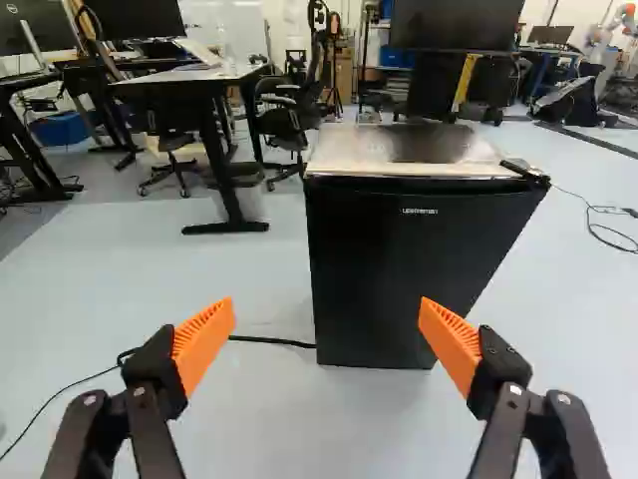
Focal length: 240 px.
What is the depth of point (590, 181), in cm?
237.1
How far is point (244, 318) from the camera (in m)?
1.076
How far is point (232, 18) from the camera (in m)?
3.229
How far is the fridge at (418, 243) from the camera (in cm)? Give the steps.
Physical span ≈ 45.2 cm
Edge pixels: (308, 243), (512, 243)
Apparent span = 512 − 308 = 204 px
Depth = focal length × physical span / apparent span = 240 × 45.2 / 204 = 53.2 cm
